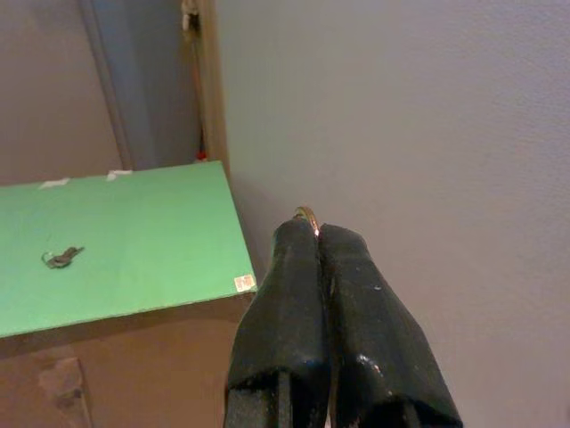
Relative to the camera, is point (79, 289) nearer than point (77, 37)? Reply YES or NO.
YES

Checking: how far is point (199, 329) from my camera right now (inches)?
The camera is 18.2in from point (199, 329).

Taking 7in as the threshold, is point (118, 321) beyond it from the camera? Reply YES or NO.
YES

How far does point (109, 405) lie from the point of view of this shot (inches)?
Roughly 19.3in.

